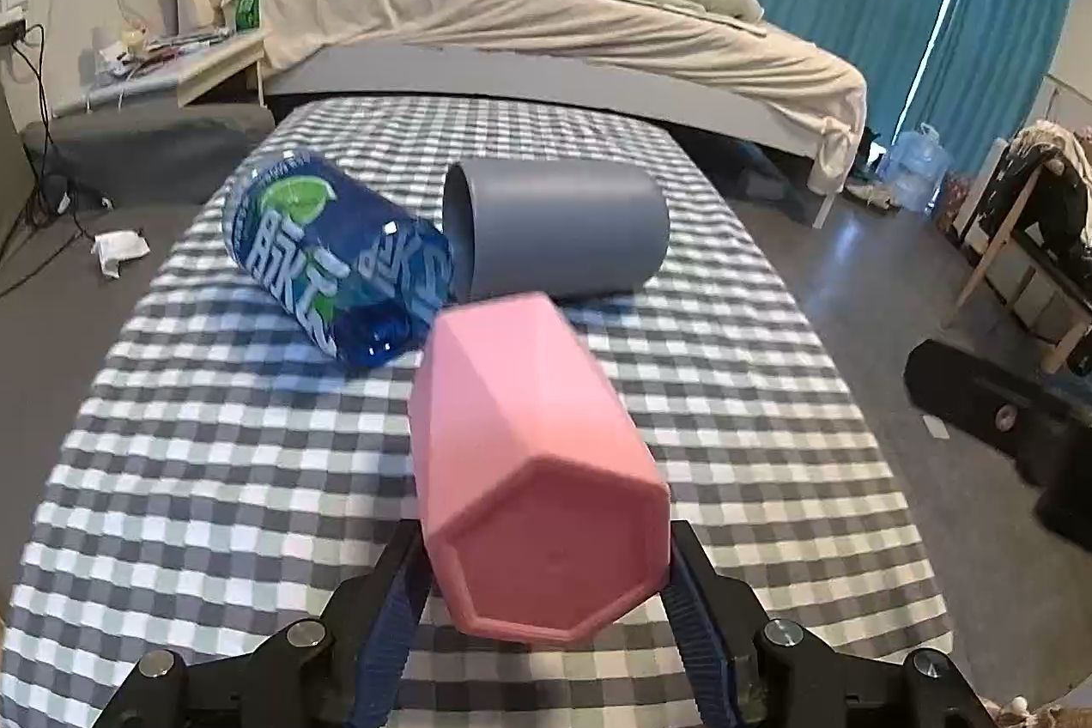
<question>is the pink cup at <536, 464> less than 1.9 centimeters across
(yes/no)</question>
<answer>No</answer>
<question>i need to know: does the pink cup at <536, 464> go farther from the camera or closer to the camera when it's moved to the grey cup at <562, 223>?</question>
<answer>Farther</answer>
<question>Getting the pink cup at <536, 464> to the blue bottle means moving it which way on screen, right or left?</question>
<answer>Left</answer>
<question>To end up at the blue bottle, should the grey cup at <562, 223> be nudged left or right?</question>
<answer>Left</answer>
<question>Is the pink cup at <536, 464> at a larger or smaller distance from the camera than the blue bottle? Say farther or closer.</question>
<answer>Closer</answer>
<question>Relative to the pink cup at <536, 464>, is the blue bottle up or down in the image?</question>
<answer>Up</answer>
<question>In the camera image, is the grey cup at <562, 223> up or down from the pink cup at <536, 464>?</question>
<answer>Up</answer>
